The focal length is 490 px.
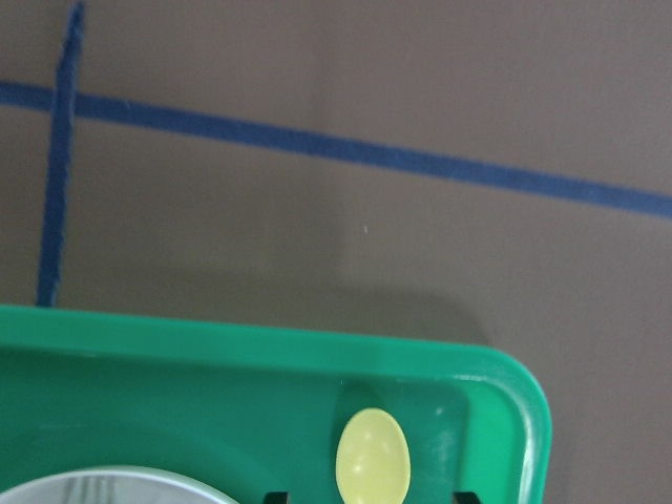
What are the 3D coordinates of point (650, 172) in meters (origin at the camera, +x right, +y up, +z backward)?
(0.155, 0.040, -0.239)

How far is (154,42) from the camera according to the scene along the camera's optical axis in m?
0.22

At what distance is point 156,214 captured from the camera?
0.23m

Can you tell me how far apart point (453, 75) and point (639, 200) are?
0.11 metres

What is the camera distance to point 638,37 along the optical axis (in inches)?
9.27

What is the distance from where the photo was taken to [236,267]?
0.23m

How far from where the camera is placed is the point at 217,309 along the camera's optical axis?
0.23 metres

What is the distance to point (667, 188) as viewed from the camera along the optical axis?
0.24 meters

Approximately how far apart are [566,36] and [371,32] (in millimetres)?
94

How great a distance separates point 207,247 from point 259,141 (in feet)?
0.18

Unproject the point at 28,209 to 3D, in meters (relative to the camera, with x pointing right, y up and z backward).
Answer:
(-0.139, 0.020, -0.220)

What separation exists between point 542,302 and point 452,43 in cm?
13.2

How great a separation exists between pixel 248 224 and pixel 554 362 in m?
0.16

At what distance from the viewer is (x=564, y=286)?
0.24 m

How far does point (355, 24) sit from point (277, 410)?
0.18 m

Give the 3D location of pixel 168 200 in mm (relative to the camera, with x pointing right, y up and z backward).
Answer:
(-78, 25, -226)

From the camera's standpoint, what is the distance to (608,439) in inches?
9.62

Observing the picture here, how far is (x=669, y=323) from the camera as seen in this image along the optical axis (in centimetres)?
24.4
